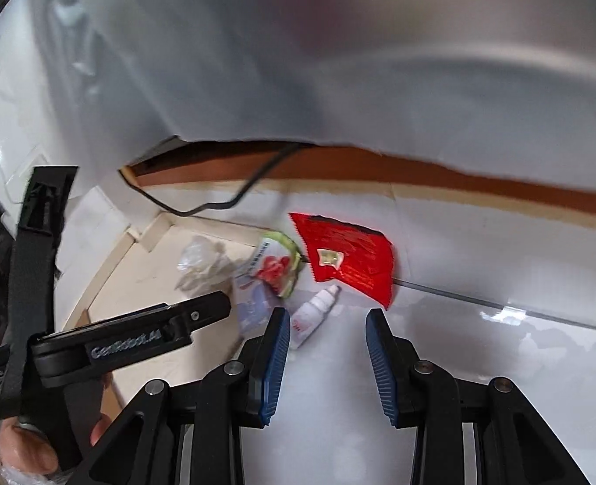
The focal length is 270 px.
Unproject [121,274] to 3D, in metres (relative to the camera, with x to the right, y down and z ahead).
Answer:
(-0.493, 0.082, 0.632)

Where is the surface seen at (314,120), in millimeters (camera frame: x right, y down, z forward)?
(9, -78, 162)

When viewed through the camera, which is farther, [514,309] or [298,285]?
[298,285]

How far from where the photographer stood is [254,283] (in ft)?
1.088

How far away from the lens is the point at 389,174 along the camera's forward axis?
205 mm

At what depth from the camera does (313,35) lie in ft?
0.376

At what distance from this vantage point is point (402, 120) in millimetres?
131

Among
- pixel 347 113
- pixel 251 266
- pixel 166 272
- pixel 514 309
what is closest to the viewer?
pixel 347 113

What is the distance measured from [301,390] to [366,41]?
11.96 inches

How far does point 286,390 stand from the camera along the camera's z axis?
0.871 feet

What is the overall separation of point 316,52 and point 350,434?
0.304 m

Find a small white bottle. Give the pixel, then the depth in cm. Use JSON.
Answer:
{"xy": [314, 314], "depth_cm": 31.1}

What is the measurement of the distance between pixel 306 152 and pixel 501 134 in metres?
0.166

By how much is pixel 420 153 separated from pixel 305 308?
22.9 centimetres

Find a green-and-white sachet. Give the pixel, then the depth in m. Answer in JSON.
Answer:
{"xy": [276, 266], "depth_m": 0.344}

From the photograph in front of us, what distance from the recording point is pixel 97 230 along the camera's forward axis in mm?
663

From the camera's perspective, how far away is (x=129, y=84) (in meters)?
0.188

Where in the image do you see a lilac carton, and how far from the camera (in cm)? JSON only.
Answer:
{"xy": [250, 305], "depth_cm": 31.5}

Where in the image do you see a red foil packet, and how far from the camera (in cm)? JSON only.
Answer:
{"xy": [349, 257], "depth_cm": 29.9}

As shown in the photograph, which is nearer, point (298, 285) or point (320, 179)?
point (320, 179)

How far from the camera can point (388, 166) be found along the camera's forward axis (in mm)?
199
